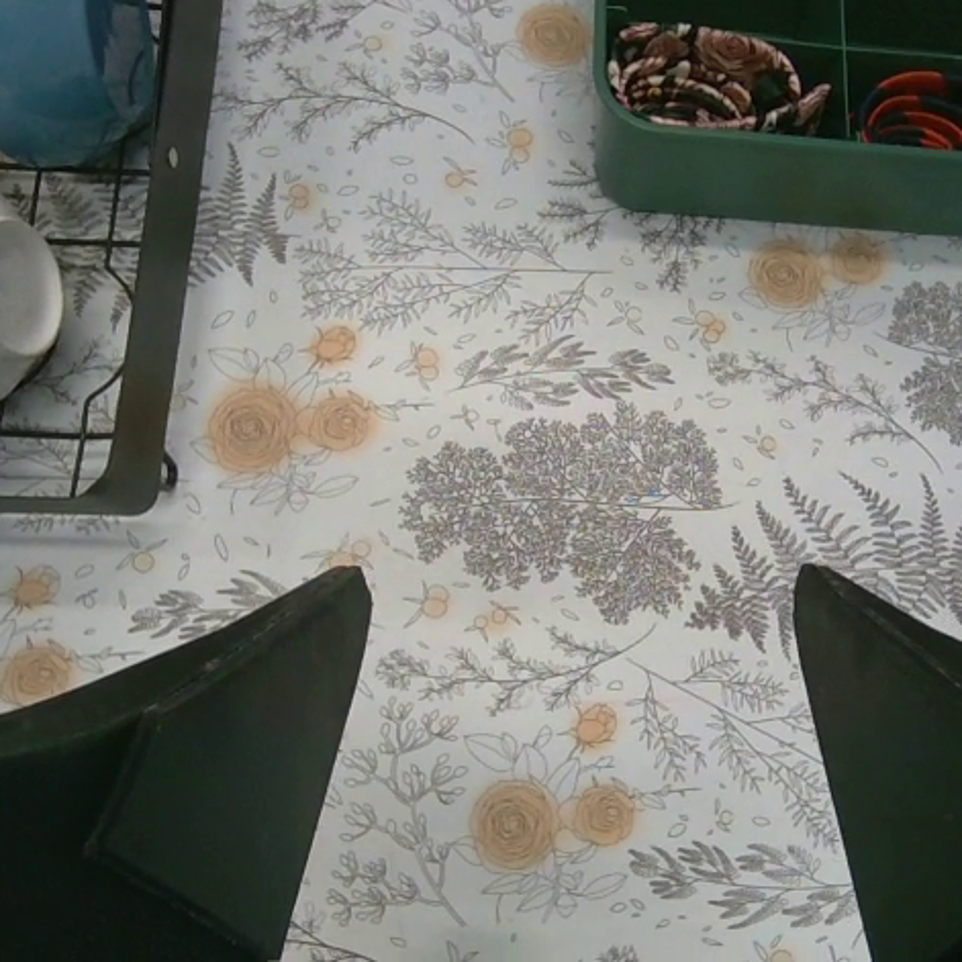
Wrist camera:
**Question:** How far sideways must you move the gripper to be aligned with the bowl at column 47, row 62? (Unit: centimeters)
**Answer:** 20.9 cm left

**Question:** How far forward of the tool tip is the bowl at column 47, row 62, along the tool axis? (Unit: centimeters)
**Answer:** about 24.1 cm

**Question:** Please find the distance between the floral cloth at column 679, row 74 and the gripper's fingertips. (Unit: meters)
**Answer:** about 0.316 m

